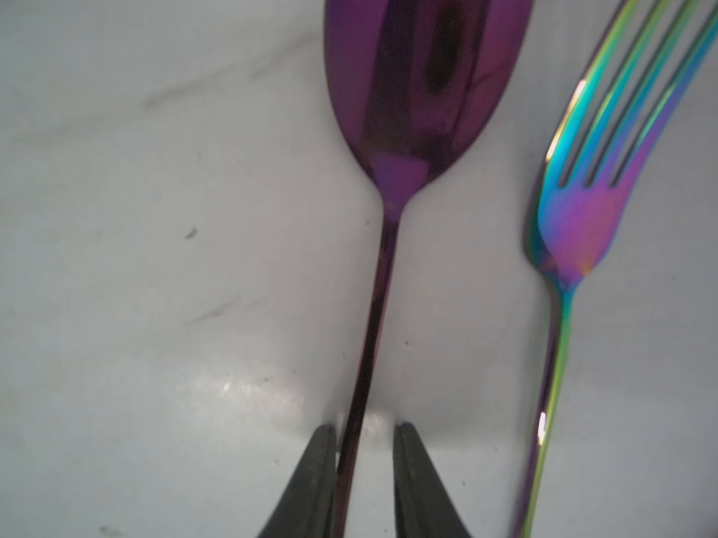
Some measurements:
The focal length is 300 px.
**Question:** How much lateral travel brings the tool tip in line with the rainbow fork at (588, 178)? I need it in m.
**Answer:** Right by 0.053 m.

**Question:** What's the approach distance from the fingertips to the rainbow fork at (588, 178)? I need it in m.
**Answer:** 0.013 m.

